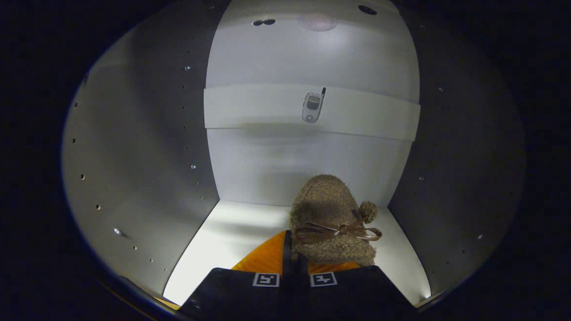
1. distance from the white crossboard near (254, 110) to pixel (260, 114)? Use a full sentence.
The 3D distance between the white crossboard near (254, 110) and pixel (260, 114) comes to 1.0 cm.
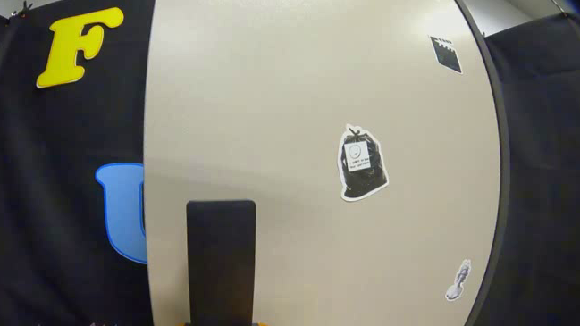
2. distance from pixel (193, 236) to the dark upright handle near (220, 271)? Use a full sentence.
The 3D distance between pixel (193, 236) and the dark upright handle near (220, 271) comes to 2.1 cm.
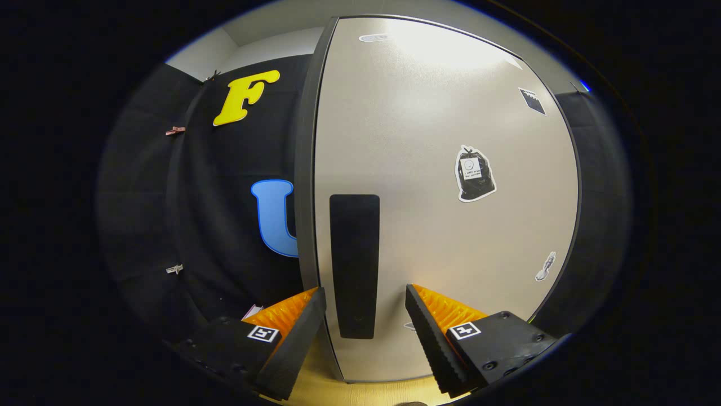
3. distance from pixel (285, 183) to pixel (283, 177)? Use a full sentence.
The 3D distance between pixel (285, 183) and pixel (283, 177) comes to 2.6 cm.
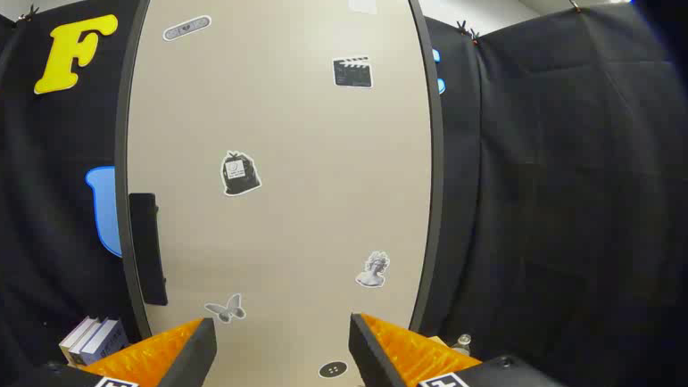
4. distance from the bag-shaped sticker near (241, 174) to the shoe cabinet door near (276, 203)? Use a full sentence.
The 3D distance between the bag-shaped sticker near (241, 174) and the shoe cabinet door near (276, 203) comes to 5.3 cm.
